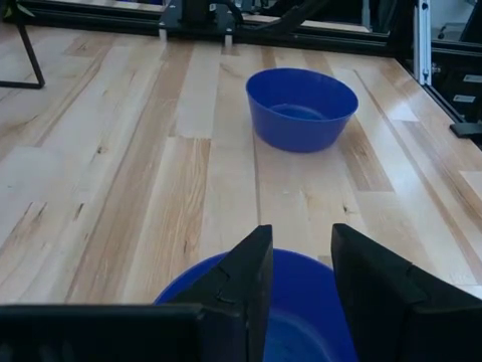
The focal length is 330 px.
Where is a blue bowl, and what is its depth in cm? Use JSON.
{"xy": [303, 104], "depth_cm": 40.5}
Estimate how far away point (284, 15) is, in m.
0.559
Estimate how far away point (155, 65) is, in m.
0.463
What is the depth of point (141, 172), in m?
0.290
